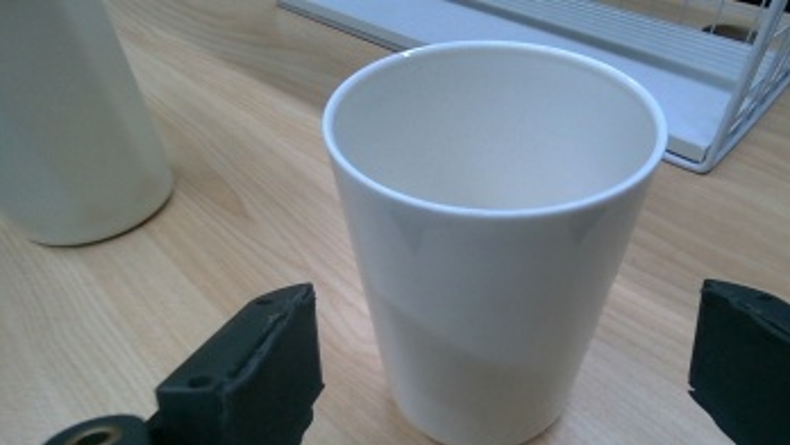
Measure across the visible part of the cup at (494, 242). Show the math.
Real span: about 6.3 cm
Opposite edges: (336, 181), (609, 286)
Apparent span = sqrt((609 - 336)^2 + (286 - 181)^2) = 292 px
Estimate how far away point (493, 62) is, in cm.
12.8
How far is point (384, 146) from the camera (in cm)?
13.0
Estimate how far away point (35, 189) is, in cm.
19.7
